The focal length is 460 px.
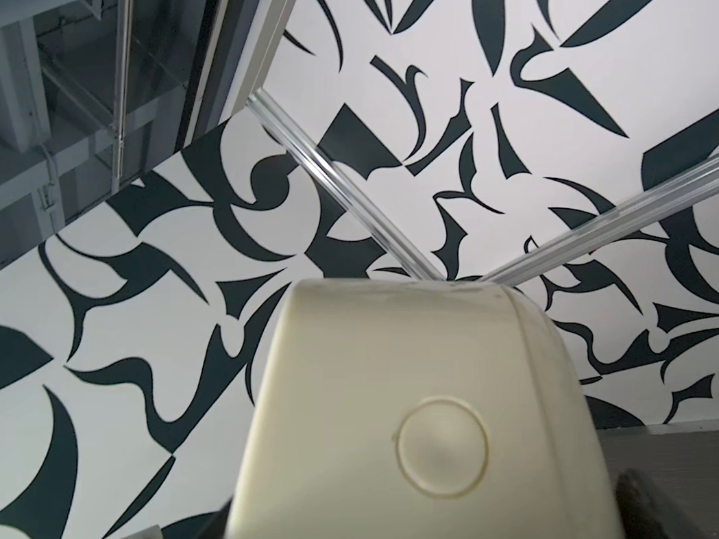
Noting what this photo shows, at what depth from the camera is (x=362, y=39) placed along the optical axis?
0.647 m

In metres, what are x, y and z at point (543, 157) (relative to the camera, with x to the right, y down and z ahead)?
(0.253, -0.144, 0.588)

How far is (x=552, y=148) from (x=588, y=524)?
57.6 cm

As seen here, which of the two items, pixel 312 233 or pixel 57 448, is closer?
pixel 57 448

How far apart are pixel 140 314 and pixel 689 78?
738 millimetres

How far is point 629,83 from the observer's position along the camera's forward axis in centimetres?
45.9

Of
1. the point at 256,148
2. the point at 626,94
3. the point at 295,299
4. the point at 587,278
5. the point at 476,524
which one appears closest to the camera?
the point at 476,524

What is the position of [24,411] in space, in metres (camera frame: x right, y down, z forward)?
(-0.372, 0.148, 0.634)

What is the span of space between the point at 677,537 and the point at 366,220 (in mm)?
837

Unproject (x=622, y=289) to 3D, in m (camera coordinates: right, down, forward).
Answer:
(0.414, 0.031, 0.663)

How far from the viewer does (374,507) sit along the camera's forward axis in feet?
0.265

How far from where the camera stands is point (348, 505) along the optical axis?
8.2 centimetres

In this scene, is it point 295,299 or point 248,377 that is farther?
point 248,377

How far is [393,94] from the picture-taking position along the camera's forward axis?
2.232ft

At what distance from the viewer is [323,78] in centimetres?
74.5

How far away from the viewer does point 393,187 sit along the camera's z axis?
819 millimetres

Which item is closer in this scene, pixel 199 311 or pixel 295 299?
pixel 295 299

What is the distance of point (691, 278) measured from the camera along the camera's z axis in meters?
0.576

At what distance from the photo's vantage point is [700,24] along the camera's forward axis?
0.384 metres

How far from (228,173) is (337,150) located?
0.599ft

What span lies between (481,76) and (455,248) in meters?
0.325

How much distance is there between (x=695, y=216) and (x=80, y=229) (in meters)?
0.811

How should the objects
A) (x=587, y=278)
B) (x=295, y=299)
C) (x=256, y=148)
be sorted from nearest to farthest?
(x=295, y=299) < (x=587, y=278) < (x=256, y=148)
